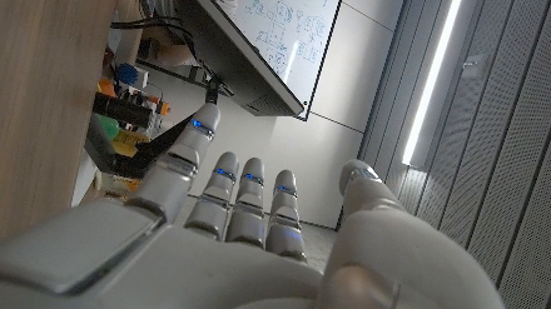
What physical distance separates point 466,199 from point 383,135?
885mm

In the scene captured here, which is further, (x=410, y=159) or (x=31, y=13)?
(x=410, y=159)

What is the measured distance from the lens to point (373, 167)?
2201mm

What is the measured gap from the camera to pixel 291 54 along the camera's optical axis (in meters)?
2.047

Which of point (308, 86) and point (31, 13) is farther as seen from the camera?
point (308, 86)

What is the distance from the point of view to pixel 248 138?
2231mm

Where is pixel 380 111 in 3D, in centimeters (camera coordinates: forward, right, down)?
(230.7, 89.6, -33.0)

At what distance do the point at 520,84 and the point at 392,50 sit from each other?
1196 mm

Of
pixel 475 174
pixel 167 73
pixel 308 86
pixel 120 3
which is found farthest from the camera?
pixel 308 86

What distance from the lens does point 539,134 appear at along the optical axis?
3.755ft

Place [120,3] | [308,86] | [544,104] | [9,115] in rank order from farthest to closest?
1. [308,86]
2. [544,104]
3. [120,3]
4. [9,115]

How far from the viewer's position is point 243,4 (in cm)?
194.1

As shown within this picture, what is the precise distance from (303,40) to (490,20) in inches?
45.02

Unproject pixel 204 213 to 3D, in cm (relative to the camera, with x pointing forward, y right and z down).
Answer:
(13.2, -3.2, 2.6)

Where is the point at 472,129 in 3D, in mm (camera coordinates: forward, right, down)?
(1472, 1113, -130)

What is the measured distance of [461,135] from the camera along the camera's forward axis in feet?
5.007

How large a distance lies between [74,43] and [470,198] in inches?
65.90

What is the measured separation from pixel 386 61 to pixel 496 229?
5.235 ft

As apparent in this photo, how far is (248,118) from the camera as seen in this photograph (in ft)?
7.261

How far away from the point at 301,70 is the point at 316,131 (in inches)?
19.54

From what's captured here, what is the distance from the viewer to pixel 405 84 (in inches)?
82.82

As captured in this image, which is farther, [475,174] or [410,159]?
[410,159]

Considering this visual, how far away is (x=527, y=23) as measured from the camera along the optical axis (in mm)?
1320
